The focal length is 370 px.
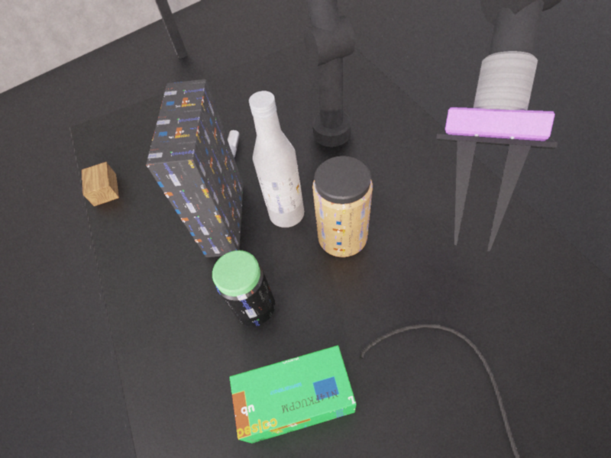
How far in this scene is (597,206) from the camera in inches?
62.25

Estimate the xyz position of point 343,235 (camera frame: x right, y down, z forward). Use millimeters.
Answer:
(53, 9, 515)

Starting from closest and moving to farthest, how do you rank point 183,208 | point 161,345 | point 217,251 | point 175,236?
1. point 183,208
2. point 161,345
3. point 217,251
4. point 175,236

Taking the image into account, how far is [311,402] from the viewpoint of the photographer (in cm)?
39.9

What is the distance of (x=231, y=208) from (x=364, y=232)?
0.205 metres

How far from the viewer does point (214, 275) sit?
0.437 m

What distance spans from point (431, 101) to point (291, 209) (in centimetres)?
175.3

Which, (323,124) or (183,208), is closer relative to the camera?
(183,208)

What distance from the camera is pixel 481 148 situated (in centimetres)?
181.6

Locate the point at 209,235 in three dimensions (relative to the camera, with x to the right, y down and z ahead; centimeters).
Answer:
(-14.0, 0.9, 54.0)

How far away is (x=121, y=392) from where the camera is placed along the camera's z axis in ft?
4.366

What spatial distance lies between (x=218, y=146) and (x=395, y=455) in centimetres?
45.3

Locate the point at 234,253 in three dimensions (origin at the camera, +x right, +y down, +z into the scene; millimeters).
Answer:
(-86, 30, 451)

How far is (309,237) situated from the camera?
59.8 cm

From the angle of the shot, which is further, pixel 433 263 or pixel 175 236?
pixel 175 236

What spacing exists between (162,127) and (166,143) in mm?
31

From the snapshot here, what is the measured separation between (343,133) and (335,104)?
60 mm

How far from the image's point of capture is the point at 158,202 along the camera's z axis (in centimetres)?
66.6

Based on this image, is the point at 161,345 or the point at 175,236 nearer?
the point at 161,345

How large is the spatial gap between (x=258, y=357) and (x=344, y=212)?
229 mm

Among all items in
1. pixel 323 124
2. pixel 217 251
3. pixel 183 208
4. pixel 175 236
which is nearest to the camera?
pixel 183 208

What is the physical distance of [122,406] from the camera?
4.281 ft

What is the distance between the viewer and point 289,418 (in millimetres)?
392
